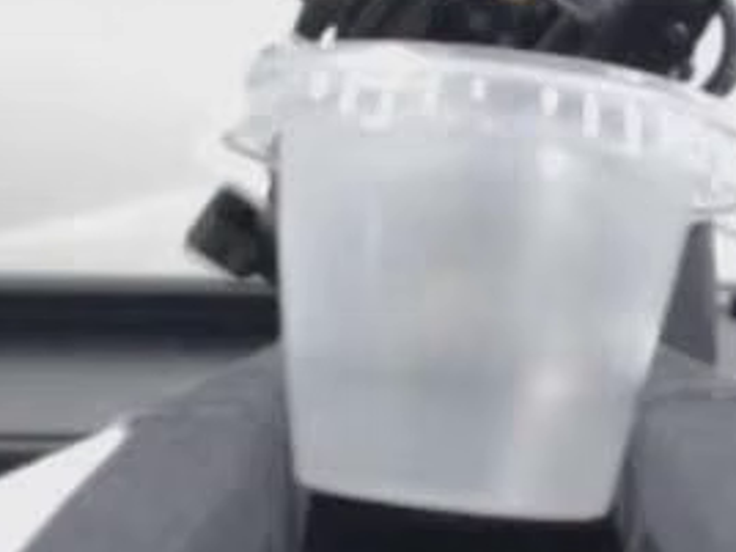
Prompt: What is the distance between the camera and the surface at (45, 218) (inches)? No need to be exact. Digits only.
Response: 34

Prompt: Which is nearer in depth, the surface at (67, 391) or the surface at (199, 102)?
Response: surface at (67, 391)

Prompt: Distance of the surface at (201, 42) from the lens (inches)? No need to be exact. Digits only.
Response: 32

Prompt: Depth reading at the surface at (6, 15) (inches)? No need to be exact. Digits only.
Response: 32

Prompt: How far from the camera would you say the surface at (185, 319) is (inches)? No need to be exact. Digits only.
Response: 31

